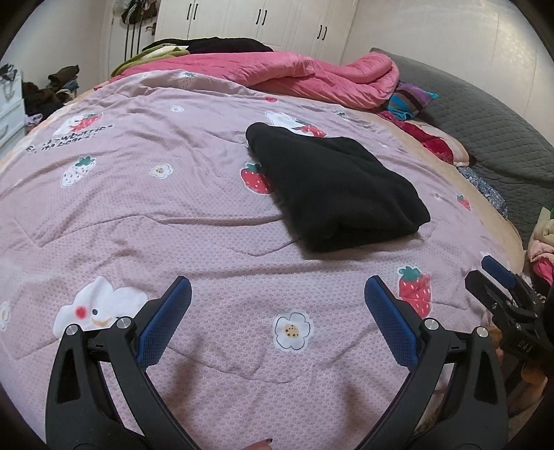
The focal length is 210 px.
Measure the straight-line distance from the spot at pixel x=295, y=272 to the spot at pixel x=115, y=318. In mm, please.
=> 159 millimeters
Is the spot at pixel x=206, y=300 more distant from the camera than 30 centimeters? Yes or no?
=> no
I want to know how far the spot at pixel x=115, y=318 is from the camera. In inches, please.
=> 4.4 inches
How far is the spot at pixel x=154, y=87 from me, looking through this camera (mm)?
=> 464 millimeters
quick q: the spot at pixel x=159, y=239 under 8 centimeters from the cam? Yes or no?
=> no
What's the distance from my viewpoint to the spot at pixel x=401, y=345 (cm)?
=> 6.4 centimeters
